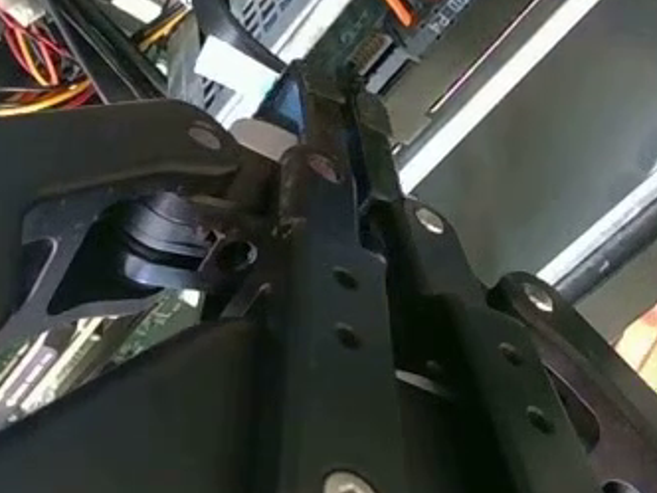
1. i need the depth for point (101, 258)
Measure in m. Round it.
roughly 0.11 meters
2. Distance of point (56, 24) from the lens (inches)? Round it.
roughly 9 inches
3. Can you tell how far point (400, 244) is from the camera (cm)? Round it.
roughly 12 centimeters
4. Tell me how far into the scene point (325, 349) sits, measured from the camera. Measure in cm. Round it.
roughly 8 centimeters
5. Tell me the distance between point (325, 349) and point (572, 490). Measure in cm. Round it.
roughly 3 centimeters
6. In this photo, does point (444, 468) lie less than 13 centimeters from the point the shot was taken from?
yep
